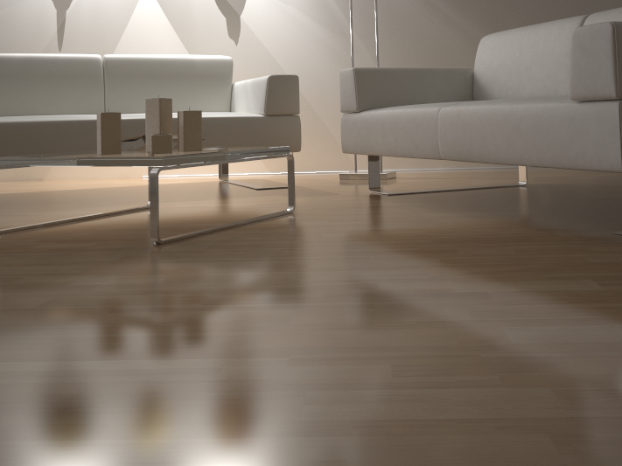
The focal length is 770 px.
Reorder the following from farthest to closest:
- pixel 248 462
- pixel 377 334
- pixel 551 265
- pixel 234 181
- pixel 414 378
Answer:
pixel 234 181
pixel 551 265
pixel 377 334
pixel 414 378
pixel 248 462

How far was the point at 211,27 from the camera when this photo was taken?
4.93 m

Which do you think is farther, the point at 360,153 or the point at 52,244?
the point at 360,153

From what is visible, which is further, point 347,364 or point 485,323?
point 485,323

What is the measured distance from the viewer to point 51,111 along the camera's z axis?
396 cm

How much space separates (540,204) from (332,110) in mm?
2248

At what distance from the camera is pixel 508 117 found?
2.33 metres

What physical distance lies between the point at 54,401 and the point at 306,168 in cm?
405

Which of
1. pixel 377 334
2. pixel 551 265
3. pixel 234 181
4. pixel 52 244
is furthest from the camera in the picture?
pixel 234 181

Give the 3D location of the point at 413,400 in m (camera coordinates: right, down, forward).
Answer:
(0.12, 0.20, 0.99)

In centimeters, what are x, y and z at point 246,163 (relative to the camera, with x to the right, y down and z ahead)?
(-42, -45, 504)

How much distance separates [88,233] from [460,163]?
2.99 m

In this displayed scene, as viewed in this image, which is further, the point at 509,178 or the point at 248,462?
the point at 509,178

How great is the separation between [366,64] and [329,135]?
0.53 meters

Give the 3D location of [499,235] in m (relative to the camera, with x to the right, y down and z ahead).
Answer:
(0.54, 0.01, 2.22)

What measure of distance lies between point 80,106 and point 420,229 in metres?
2.34

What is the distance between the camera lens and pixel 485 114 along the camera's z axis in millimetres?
2446

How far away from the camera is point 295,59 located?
4928 mm

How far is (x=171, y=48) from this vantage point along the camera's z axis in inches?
195

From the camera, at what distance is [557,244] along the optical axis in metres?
2.05

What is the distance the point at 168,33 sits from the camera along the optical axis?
4951mm

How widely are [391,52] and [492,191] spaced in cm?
172

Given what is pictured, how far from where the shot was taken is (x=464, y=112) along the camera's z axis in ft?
8.39
